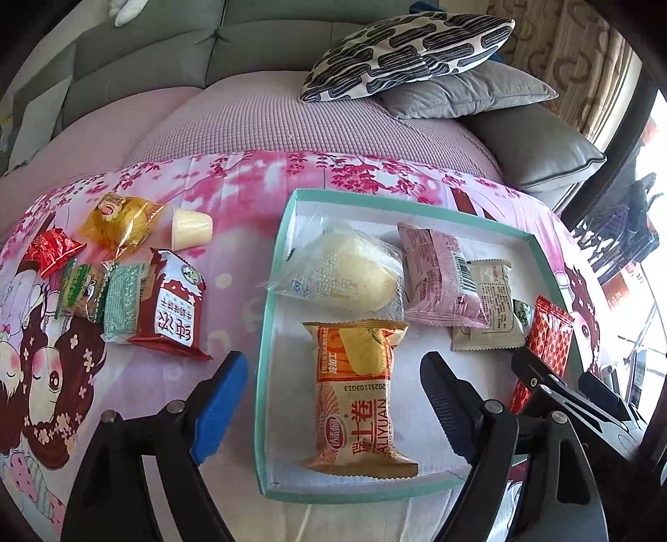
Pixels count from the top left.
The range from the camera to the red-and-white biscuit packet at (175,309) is 142 millimeters.
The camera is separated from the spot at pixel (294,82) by 446 millimeters.
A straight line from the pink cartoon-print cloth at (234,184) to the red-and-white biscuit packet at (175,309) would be 165 millimeters long.
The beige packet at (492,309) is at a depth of 175 millimeters.
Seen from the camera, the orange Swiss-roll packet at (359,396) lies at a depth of 121 millimeters.
